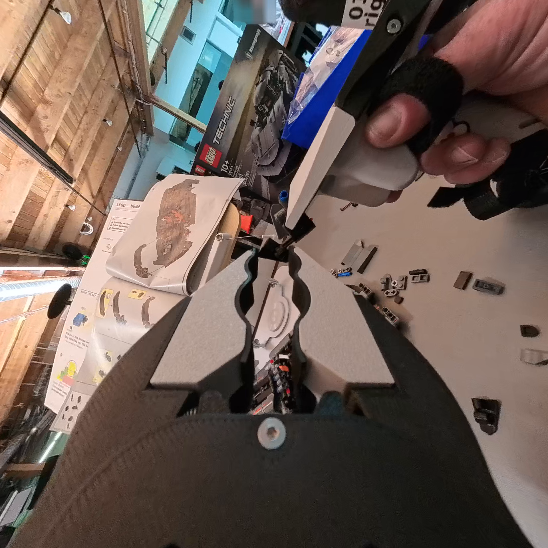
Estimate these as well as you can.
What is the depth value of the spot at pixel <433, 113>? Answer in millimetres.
~111 mm.
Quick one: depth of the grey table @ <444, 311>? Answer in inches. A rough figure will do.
~8 in.
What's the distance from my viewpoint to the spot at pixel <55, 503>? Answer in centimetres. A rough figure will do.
~4 cm.
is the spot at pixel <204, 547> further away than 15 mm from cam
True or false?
True.
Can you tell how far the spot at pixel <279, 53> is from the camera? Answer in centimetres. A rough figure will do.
~57 cm.
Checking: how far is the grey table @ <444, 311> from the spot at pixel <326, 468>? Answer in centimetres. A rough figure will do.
~22 cm.
